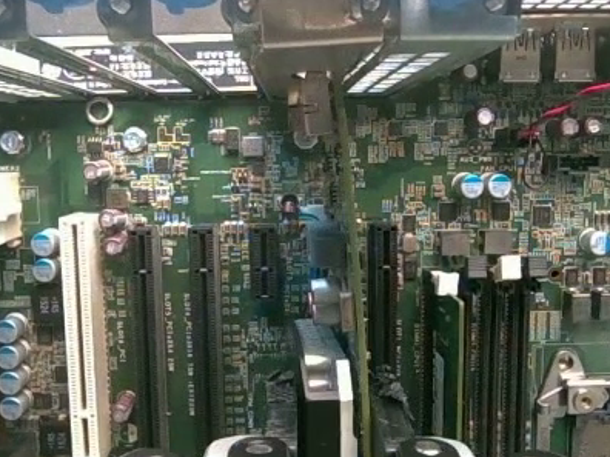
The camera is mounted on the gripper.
**Question:** The green motherboard at [552, 166] or the gpu at [328, 437], farther from camera? Reply in plain English.
**Answer:** I think the green motherboard.

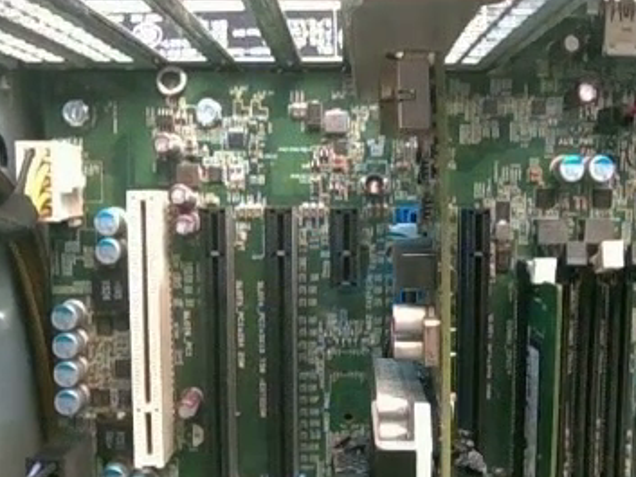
**Question:** The surface at [559, 288] or the surface at [92, 126], farther from camera? Reply in plain English.
**Answer:** I think the surface at [92, 126].

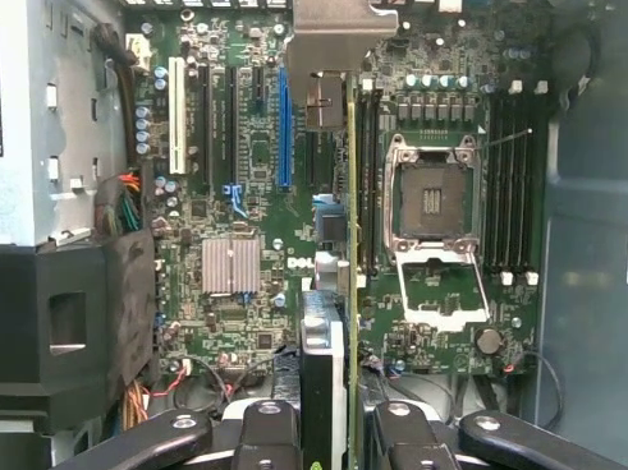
**Question:** The surface at [606, 313] or the CPU socket at [429, 198], farther from camera? Reply in plain English.
**Answer:** I think the CPU socket at [429, 198].

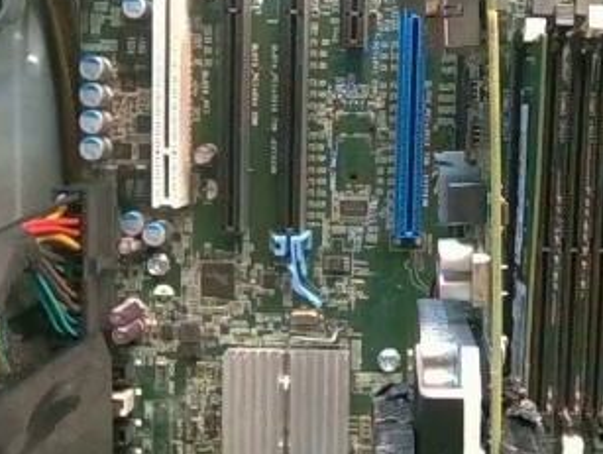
**Question:** The surface at [529, 146] or the surface at [171, 413], farther from camera? Reply in plain English.
**Answer:** I think the surface at [171, 413].

